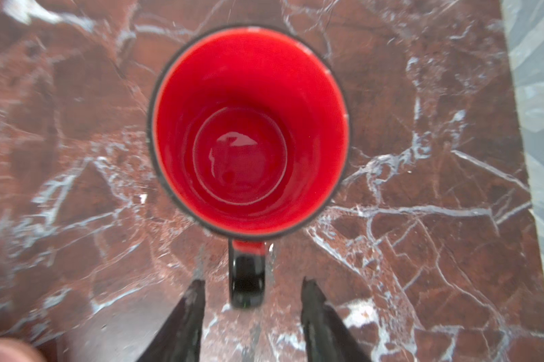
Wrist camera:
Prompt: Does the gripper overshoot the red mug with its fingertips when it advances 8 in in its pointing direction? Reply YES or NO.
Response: YES.

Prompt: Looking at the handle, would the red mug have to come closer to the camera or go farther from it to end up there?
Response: Closer.

